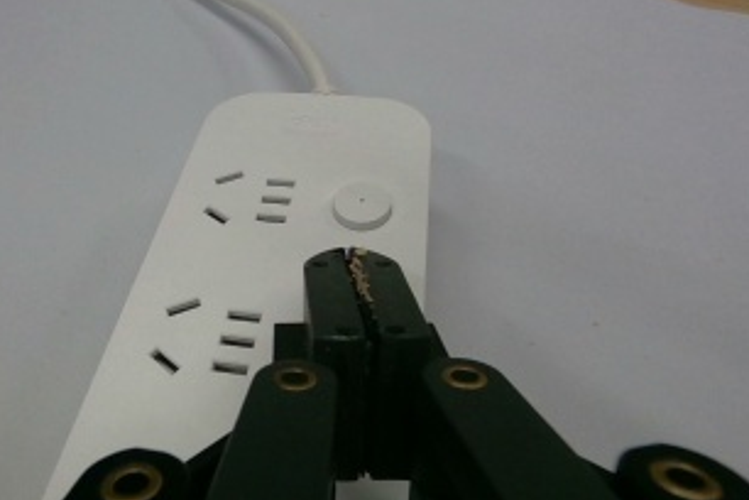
Prompt: Quick one: is the round button near (x=363, y=207) under 3 centimetres wide? True or false?
Response: true

